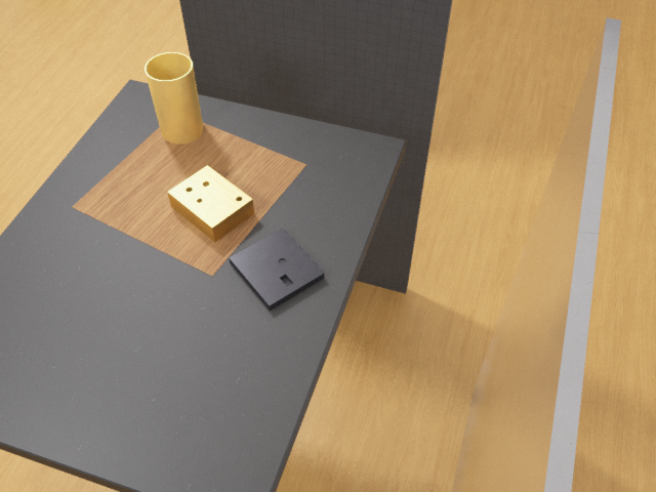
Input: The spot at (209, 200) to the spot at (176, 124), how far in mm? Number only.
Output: 183
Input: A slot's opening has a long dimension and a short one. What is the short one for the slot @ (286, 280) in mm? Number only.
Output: 11
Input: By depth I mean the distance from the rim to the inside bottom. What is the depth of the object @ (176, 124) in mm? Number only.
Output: 132
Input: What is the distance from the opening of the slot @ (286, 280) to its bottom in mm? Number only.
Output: 9
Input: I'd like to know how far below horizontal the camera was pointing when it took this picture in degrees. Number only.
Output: 51
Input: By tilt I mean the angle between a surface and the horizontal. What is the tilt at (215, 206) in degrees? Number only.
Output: 0
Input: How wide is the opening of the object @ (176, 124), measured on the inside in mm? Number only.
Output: 74
